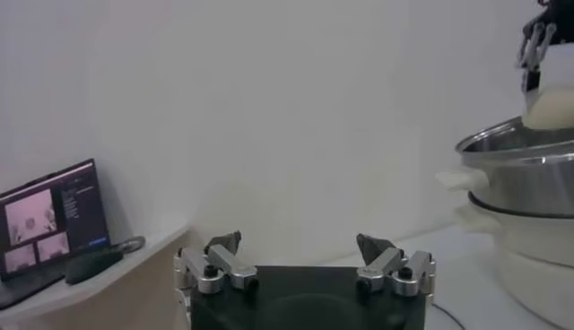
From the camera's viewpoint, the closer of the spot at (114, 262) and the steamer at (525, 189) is the steamer at (525, 189).
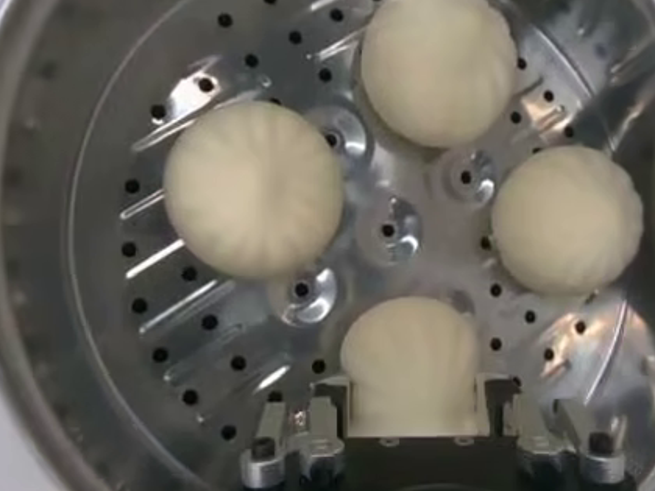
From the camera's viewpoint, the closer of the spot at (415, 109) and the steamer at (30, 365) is the steamer at (30, 365).
